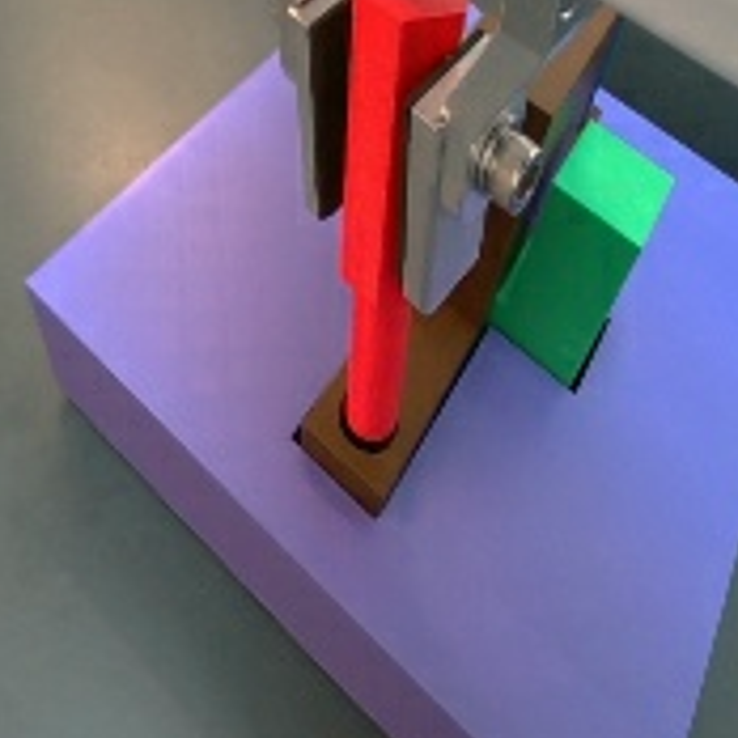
> Which is farther from the spot the photo was taken from, the spot at column 354, row 371 or the spot at column 396, row 69?
the spot at column 354, row 371
> am i right that the spot at column 659, row 553 is further from camera than the spot at column 727, row 625
Return a boolean.
false
> how far away is the spot at column 651, row 129 from the camera in this shot
In cm, please.
30.8 centimetres
> Estimate the distance from the camera to the spot at column 545, row 282. In cm, please.
21.8 centimetres
> Compute the depth of the spot at column 710, row 634 in camera coordinates. In cm, please.
20.3 centimetres
